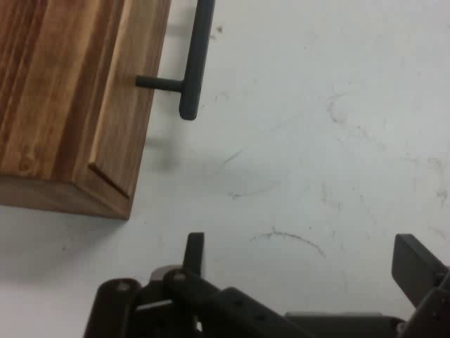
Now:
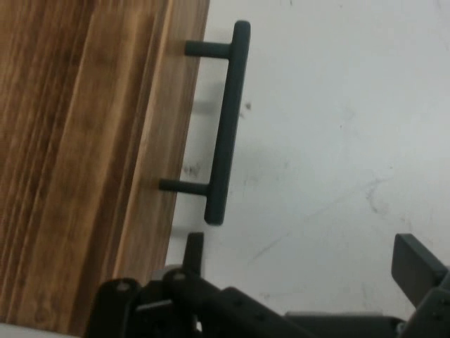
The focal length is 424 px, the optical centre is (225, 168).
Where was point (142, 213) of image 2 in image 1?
[120, 94]
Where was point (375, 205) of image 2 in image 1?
[334, 116]
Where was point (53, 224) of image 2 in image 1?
[37, 87]
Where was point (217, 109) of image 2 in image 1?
[190, 33]
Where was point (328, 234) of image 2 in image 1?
[291, 142]
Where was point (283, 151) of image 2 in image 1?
[251, 70]
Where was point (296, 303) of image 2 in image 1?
[262, 201]
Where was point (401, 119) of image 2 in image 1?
[358, 42]
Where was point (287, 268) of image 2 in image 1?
[255, 171]
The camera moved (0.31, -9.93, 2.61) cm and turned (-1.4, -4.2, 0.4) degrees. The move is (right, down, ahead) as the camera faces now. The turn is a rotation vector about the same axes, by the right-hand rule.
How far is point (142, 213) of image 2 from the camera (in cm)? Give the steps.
In image 1: (120, 94)
Lens distortion: small
Corrected for the turn = (120, 94) rotated by (1.4, 4.2, -0.4) degrees = (152, 85)
Disparity in y = 85 - 213 = -128 px
Pixels from centre = 85 - 168 = -83 px
Depth = (focal length × move down - pixels from centre × move ahead) / disparity = (424 × (-9.93) - (-83) × 2.61) / (-128) = (-4210.32 - (-216.63)) / (-128) = -3993.69 / (-128) = 31.2 cm
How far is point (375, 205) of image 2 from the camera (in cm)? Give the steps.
In image 1: (334, 116)
Lens distortion: small
Corrected for the turn = (334, 116) rotated by (1.4, 4.2, -0.4) degrees = (368, 103)
Disparity in y = 103 - 205 = -102 px
Pixels from centre = 103 - 168 = -65 px
Depth = (focal length × move down - pixels from centre × move ahead) / disparity = (424 × (-9.93) - (-65) × 2.61) / (-102) = (-4210.32 - (-169.65)) / (-102) = -4040.67 / (-102) = 39.6 cm
